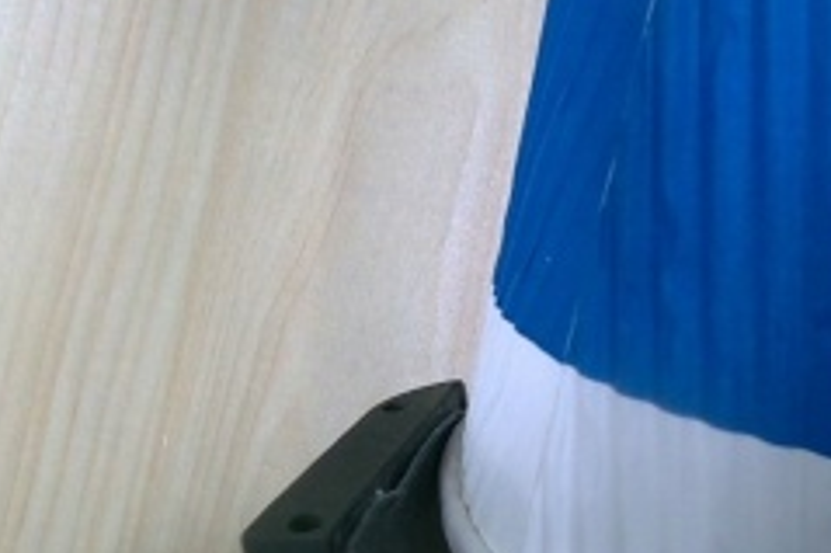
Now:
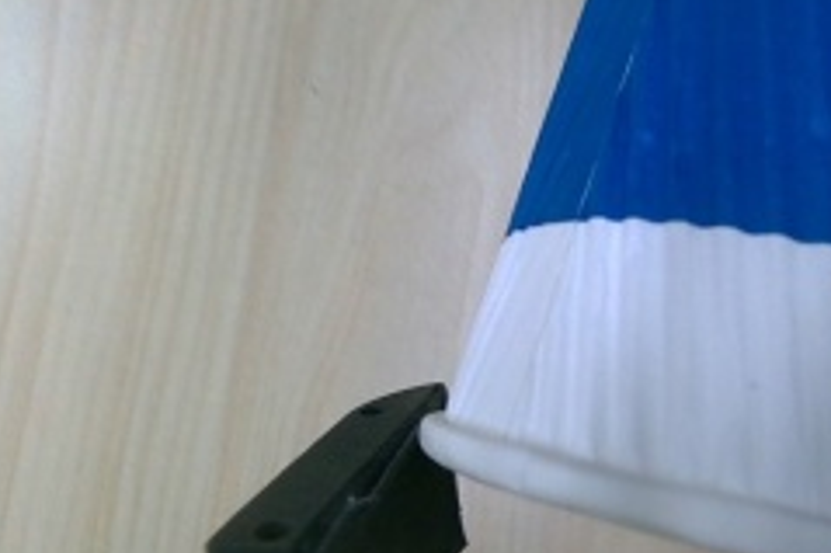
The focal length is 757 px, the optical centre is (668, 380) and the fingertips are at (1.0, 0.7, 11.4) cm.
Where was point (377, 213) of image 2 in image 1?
[360, 114]
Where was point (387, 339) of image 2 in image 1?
[361, 251]
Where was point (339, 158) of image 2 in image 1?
[321, 50]
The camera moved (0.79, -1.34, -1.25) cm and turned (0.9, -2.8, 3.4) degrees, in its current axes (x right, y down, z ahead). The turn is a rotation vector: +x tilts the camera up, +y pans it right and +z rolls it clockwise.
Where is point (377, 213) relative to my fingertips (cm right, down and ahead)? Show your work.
Match in image 1: (360, 114)
Lens distortion: small
Without the rotation = (360, 114) rotated by (-0.9, 2.8, -3.4) degrees = (389, 149)
Parallax in y = 149 - 213 = -64 px
Pixels from centre = 149 - 380 = -231 px
Depth = (focal length * move down - pixels from centre * move ahead) / parallax = (757 * (-1.34) - (-231) * (-1.25)) / (-64) = (-1014.38 - 288.75) / (-64) = -1303.13 / (-64) = 20.4 cm
Right of the camera = (x - centre x) * depth / focal length = (377 - 668) * 20.4 / 757 = -7.8 cm
Down from the camera = (y - centre y) * depth / focal length = (213 - 380) * 20.4 / 757 = -4.5 cm
From the fingertips = (right, down, depth) - fingertips = (-7.8, -4.5, 20.4) - (1.0, 0.7, 11.4) = (-8.8, -5.2, 9.0) cm
Between the fingers? no
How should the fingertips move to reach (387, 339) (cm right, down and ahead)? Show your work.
Match in image 1: (361, 251)
Lens distortion: small
Without the rotation = (361, 251) rotated by (-0.9, 2.8, -3.4) degrees = (397, 282)
Parallax in y = 282 - 339 = -57 px
Pixels from centre = 282 - 380 = -98 px
Depth = (focal length * move down - pixels from centre * move ahead) / parallax = (757 * (-1.34) - (-98) * (-1.25)) / (-57) = (-1014.38 - 122.5) / (-57) = -1136.88 / (-57) = 19.9 cm
Right of the camera = (x - centre x) * depth / focal length = (387 - 668) * 19.9 / 757 = -7.4 cm
Down from the camera = (y - centre y) * depth / focal length = (339 - 380) * 19.9 / 757 = -1.1 cm
From the fingertips = (right, down, depth) - fingertips = (-7.4, -1.1, 19.9) - (1.0, 0.7, 11.4) = (-8.4, -1.8, 8.5) cm
Between the fingers? no
